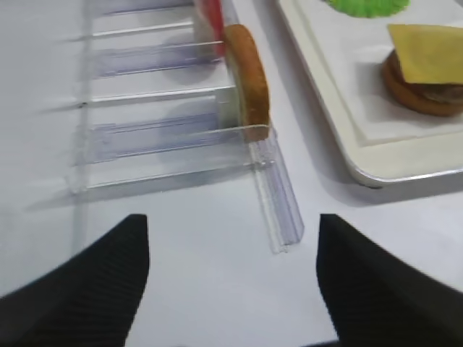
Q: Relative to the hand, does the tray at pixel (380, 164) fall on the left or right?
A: right
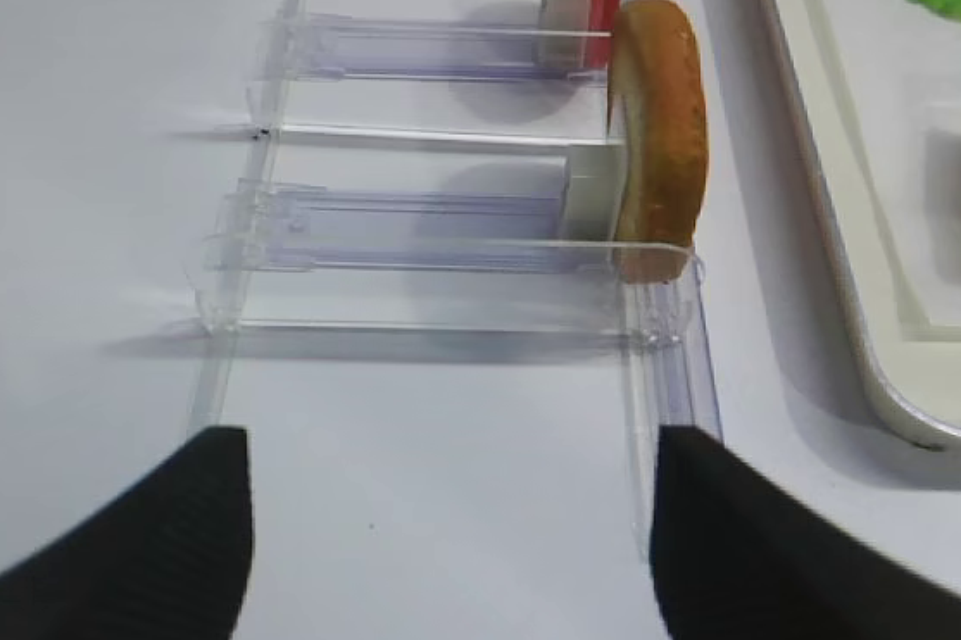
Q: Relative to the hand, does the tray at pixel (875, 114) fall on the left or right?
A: right
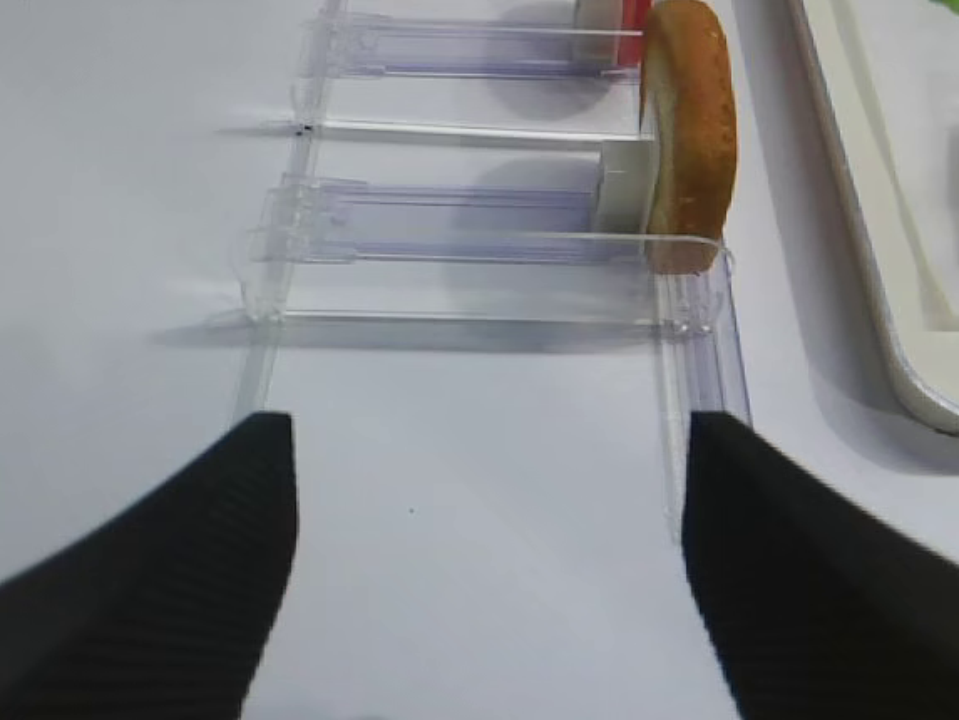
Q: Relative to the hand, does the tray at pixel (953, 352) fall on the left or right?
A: right
